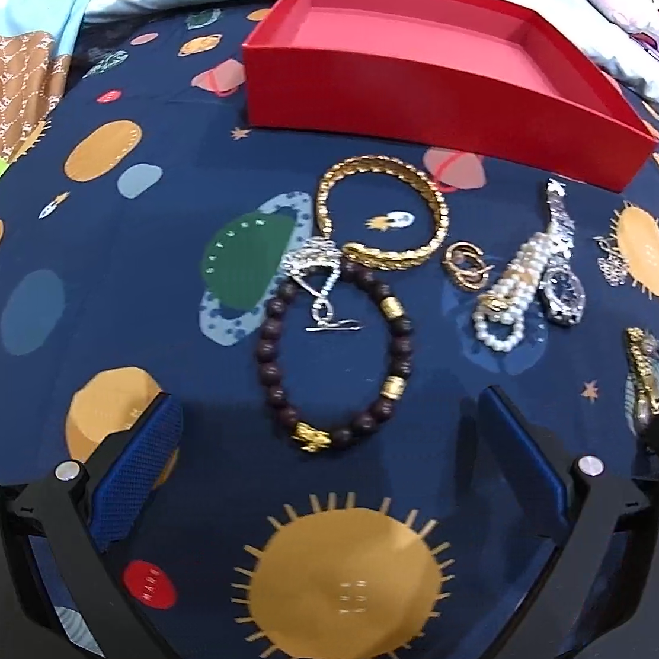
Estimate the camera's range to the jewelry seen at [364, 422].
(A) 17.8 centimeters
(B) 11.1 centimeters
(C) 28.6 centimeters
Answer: (B)
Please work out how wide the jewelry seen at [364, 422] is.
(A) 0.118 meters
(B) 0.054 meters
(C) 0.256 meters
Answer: (B)
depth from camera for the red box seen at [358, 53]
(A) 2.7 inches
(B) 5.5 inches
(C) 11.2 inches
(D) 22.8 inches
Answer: (B)
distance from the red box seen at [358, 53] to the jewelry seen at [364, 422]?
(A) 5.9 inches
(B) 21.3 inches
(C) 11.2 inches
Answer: (A)
